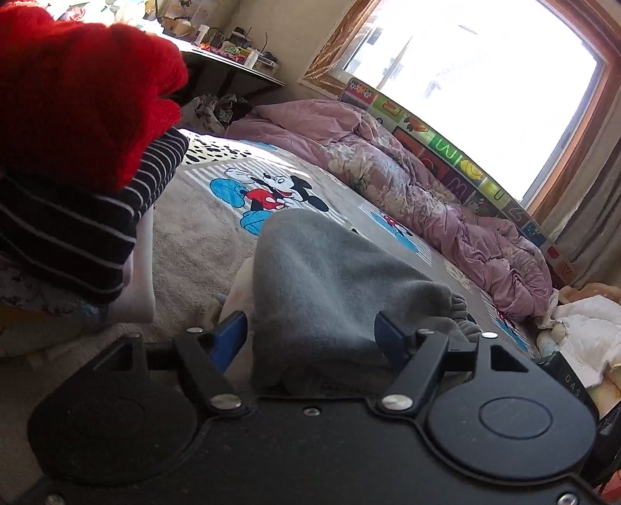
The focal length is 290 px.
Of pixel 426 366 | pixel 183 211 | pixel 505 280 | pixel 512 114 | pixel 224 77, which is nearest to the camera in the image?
pixel 426 366

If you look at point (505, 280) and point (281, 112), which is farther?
point (281, 112)

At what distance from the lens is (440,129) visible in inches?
51.99

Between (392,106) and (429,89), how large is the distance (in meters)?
0.245

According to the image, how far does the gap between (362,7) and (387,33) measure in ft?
0.701

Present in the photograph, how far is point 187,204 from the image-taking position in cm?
41.7

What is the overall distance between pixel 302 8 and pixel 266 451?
6.180 ft

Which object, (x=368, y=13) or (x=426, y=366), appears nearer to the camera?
(x=426, y=366)

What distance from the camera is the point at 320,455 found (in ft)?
0.150

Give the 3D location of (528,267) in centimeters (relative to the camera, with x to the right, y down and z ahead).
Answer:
(100.6, 7.7, 106.7)

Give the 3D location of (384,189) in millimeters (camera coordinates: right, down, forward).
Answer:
(283, -238, 1089)

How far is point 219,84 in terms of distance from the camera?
1.508 metres

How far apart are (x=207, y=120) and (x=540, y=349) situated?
1.824 m

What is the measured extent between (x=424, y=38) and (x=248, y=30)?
1039mm

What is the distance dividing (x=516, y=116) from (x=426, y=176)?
0.698m

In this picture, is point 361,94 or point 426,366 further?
point 361,94

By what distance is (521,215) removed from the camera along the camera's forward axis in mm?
1227

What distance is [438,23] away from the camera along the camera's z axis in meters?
1.092

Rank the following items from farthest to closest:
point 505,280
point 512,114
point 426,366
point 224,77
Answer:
point 224,77, point 512,114, point 505,280, point 426,366

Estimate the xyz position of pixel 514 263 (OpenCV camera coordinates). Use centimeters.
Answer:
(93.1, 6.0, 109.7)

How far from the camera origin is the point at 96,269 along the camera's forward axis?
0.322ft

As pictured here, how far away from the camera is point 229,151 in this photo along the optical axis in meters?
0.717

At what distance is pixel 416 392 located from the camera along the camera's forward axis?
0.202 ft
